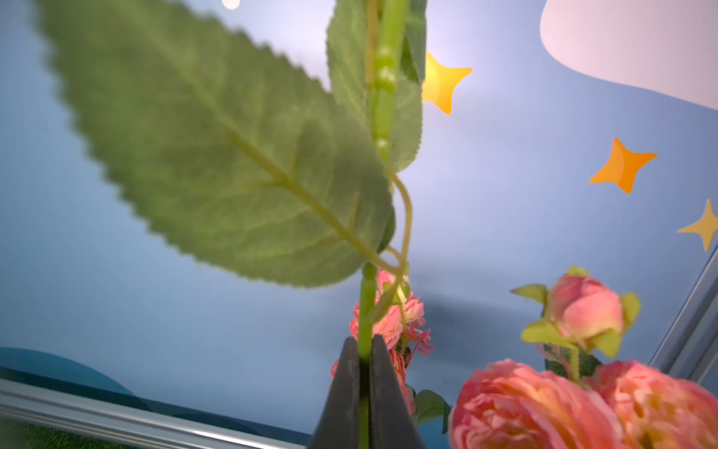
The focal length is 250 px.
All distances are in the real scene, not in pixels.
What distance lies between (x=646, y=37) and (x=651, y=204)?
0.192 metres

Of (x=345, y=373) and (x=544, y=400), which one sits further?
(x=544, y=400)

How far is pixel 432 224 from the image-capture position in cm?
33.9

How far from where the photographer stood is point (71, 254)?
39.3cm

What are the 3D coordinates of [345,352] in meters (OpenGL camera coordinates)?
(-0.005, -0.046, -0.089)

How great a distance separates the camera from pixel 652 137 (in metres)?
0.309

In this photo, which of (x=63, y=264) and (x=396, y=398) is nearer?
(x=396, y=398)

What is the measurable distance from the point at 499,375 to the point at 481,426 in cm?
2.3

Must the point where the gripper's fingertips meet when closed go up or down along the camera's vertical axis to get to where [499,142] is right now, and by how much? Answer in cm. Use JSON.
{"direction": "up", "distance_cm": 13.0}

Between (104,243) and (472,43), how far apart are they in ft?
1.877

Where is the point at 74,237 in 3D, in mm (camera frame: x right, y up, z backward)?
(-436, -36, -385)

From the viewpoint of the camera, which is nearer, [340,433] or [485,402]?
[340,433]

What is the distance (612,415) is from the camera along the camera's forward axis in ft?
0.347

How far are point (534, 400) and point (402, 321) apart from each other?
0.111m

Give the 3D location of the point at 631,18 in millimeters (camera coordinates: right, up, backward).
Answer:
(299, 196, -273)

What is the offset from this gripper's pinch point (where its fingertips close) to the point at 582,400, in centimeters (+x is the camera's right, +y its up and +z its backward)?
(9.4, -2.4, -1.1)

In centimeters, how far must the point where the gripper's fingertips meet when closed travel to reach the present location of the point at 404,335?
13.5

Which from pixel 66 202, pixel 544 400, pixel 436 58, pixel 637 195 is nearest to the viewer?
pixel 544 400

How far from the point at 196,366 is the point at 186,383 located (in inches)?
1.68

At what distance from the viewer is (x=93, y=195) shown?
36.6 centimetres

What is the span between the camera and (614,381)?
0.131m

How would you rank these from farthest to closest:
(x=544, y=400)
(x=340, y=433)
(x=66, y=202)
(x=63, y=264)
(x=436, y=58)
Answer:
(x=63, y=264) > (x=66, y=202) > (x=436, y=58) > (x=544, y=400) > (x=340, y=433)

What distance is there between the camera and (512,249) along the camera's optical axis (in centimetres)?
35.0

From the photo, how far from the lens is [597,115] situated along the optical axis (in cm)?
30.3

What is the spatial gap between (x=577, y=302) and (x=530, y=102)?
28.0 centimetres

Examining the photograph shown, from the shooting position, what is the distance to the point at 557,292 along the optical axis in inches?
4.15

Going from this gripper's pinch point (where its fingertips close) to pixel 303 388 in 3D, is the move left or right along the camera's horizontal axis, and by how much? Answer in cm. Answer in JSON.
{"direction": "left", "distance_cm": 9.5}
